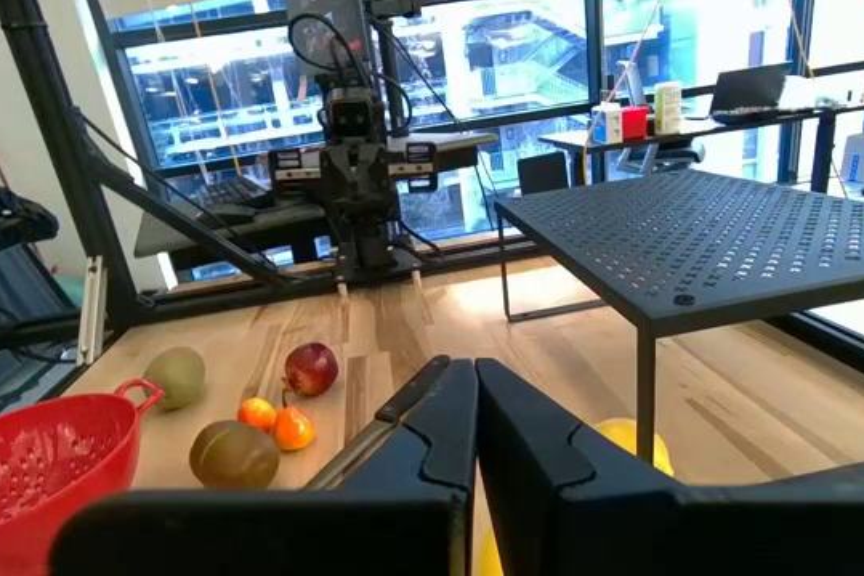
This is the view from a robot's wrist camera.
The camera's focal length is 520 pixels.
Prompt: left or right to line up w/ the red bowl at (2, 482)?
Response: Left, I think.

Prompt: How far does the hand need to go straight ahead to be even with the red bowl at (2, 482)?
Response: Approximately 7.5in.

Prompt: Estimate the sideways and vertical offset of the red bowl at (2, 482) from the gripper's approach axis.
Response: Shift 12.1in left and 7.6in down.

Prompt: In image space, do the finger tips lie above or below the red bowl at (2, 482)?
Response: The finger tips appear above the red bowl at (2, 482) in the picture.

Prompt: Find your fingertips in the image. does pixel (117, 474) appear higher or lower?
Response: In the image, pixel (117, 474) appears lower than the fingertips.

